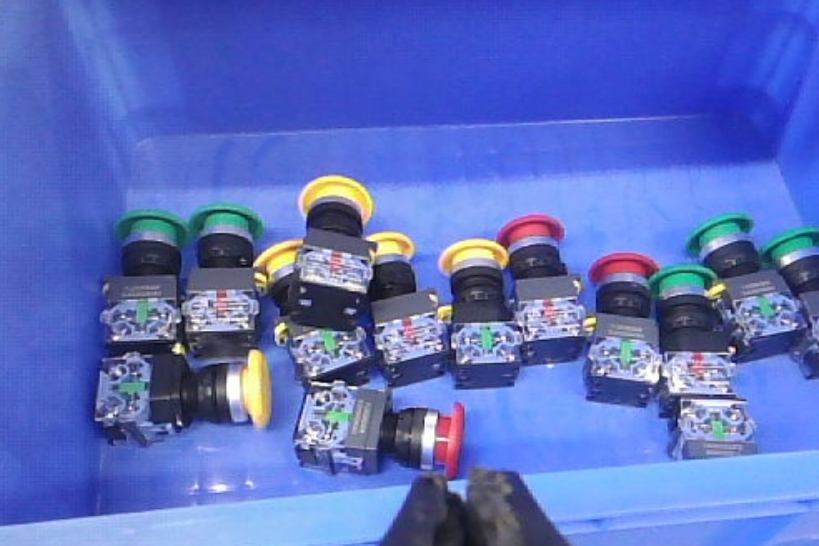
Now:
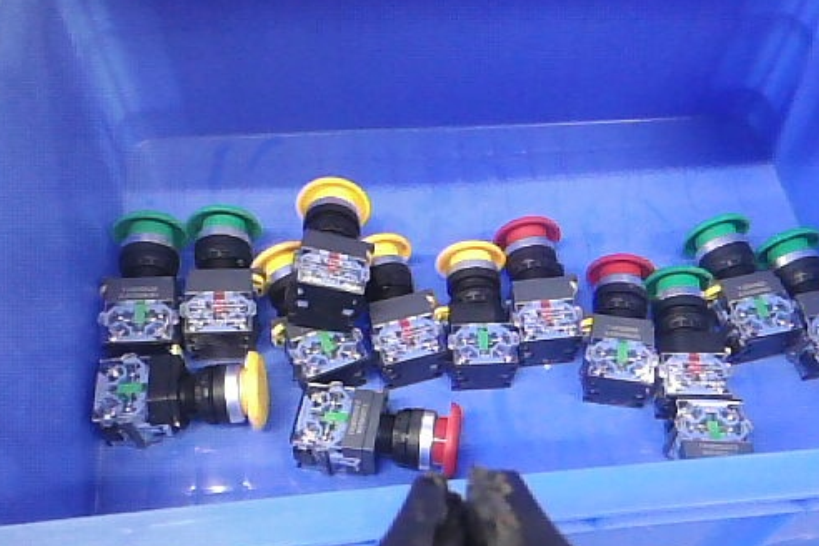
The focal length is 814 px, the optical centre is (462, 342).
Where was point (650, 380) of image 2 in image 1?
[653, 379]
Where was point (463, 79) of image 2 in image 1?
[466, 77]
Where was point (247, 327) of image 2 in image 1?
[249, 325]
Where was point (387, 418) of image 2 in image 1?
[389, 417]
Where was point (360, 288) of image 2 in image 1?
[363, 287]
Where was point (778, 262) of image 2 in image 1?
[782, 261]
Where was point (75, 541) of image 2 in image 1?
[77, 542]
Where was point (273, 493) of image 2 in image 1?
[276, 493]
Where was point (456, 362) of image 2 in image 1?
[459, 361]
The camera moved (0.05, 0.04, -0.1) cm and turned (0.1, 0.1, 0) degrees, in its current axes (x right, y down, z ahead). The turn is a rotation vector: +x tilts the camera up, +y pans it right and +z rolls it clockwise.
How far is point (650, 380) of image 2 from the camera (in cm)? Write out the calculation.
In image 1: (653, 379)
Lens distortion: small
Without the rotation = (653, 379) rotated by (-0.1, -0.1, 0) degrees = (652, 380)
Parallax in x = 652 − 650 = 2 px, too small to triangulate
Depth by eye ≈ 40.7 cm
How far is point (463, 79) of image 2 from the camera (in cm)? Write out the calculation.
In image 1: (466, 77)
Lens distortion: small
Without the rotation = (466, 77) rotated by (-0.1, -0.1, 0) degrees = (465, 79)
Parallax in x = 465 − 463 = 2 px, too small to triangulate
Depth by eye ≈ 49.0 cm
